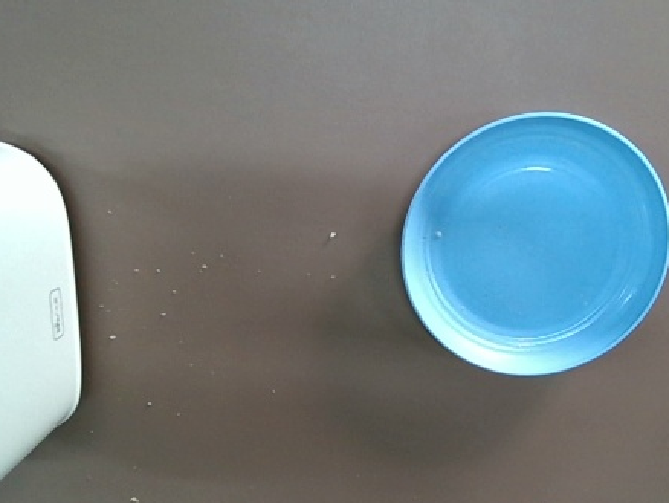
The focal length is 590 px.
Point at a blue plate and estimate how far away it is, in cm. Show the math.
Position in the image: (536, 246)
Endpoints: (536, 113), (536, 373)
Size in pixels = 373 - 113 = 260 px
Real size: about 19.5 cm
Distance = focal length * real size / size in pixels = 590 * 19.5 / 260 = 44.2 cm
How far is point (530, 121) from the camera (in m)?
0.410
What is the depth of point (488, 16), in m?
0.404
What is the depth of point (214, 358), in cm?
48.3
